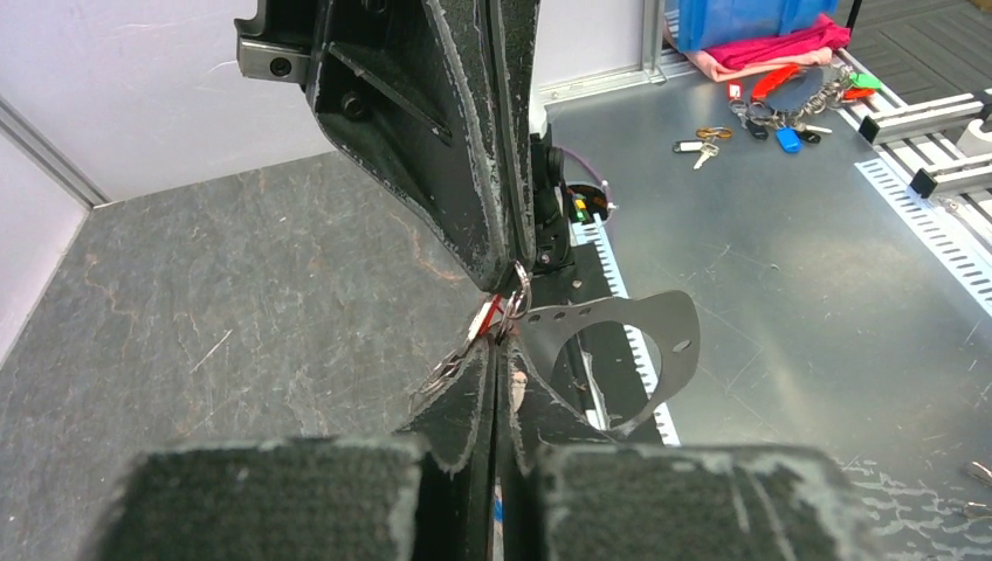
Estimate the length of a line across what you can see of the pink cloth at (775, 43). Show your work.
Real span ≈ 22.1 cm
Edges: (713, 57), (848, 28)
Span in pixels = √((848 − 713)² + (57 − 28)²) = 138 px
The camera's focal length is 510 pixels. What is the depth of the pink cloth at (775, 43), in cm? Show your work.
Depth = focal length × real span ÷ span in pixels = 510 × 22.1 ÷ 138 = 81.7 cm
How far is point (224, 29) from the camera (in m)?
0.732
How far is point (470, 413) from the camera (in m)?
0.090
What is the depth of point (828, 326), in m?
0.522
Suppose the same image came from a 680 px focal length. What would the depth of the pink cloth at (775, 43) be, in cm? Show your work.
Depth = focal length × real span ÷ span in pixels = 680 × 22.1 ÷ 138 = 108.9 cm
